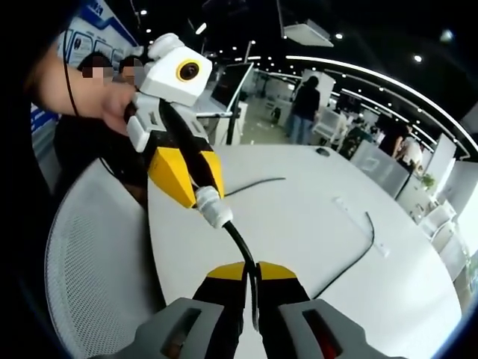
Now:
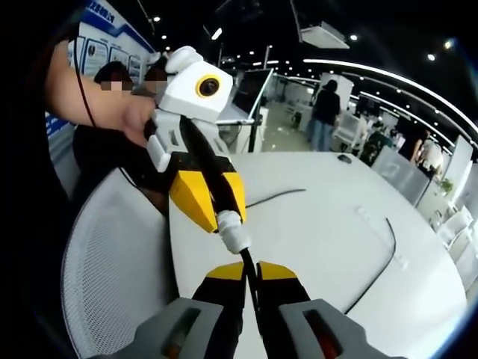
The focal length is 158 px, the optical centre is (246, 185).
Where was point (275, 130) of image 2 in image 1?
[254, 125]
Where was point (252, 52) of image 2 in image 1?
[234, 48]
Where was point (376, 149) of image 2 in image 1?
[355, 144]
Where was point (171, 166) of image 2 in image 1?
[150, 144]
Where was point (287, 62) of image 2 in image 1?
[269, 58]
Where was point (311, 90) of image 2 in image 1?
[292, 87]
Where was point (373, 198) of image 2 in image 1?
[352, 189]
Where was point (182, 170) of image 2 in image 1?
[161, 147]
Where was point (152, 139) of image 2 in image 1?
[132, 120]
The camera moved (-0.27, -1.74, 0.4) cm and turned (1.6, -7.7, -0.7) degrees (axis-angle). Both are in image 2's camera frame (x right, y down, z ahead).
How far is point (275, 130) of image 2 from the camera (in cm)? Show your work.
Match in image 1: (254, 125)
Lens distortion: small
Without the rotation = (254, 125) rotated by (-1.6, 7.7, 0.7) degrees = (276, 129)
Disparity in x = 276 − 275 = 1 px, too small to triangulate
Depth ≈ 374.5 cm
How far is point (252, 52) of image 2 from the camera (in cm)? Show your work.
Match in image 1: (234, 48)
Lens distortion: too large to triangulate
Depth ≈ 365.4 cm
